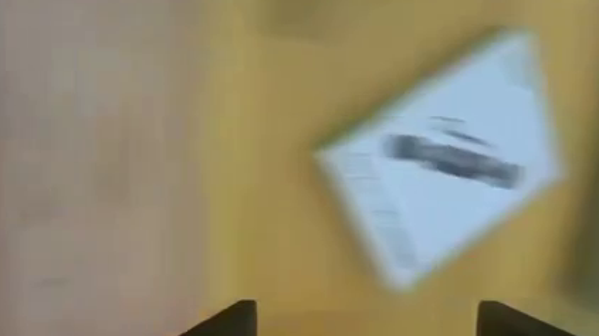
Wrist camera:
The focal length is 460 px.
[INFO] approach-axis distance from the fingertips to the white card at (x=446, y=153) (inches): 4.8
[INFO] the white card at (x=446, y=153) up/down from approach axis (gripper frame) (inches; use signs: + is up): 0.6
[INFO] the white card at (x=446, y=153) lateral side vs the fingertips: right
